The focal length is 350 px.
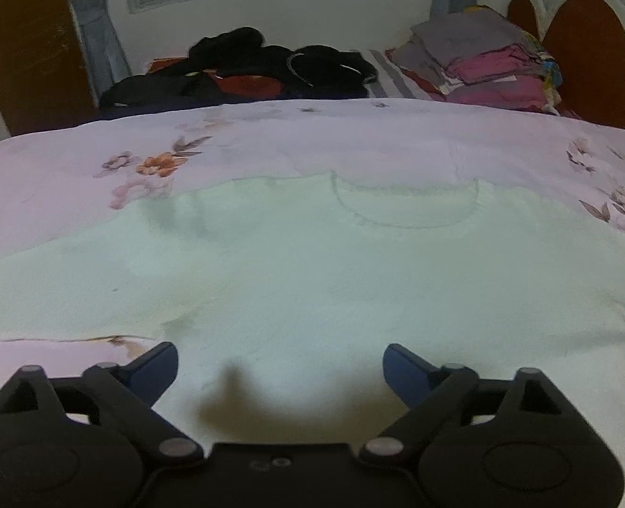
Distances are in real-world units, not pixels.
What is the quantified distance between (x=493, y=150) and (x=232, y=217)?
1.066 feet

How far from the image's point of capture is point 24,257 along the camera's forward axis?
275 millimetres

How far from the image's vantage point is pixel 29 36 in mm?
1260

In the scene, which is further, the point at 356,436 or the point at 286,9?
the point at 286,9

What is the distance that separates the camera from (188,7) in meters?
1.418

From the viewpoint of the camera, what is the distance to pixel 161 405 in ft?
0.620

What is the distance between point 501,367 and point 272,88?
1.082 meters

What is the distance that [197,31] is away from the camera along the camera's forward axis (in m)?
1.514

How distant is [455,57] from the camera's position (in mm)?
1162

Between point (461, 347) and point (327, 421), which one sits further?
point (461, 347)

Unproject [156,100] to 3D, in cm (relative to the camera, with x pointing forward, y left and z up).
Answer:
(93.6, 47.3, 48.1)

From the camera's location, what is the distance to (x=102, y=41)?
1342 mm

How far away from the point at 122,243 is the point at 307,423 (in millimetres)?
226

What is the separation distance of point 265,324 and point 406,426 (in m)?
0.171

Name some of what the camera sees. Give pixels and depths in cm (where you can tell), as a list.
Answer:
- headboard (592, 43)
- floral pink bedspread (55, 179): 36.2 cm
- small shirt (315, 265): 26.6 cm

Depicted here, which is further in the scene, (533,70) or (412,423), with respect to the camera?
(533,70)

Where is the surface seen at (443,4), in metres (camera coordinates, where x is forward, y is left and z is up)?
(1.405, -0.722, 1.315)

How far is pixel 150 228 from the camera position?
298 mm
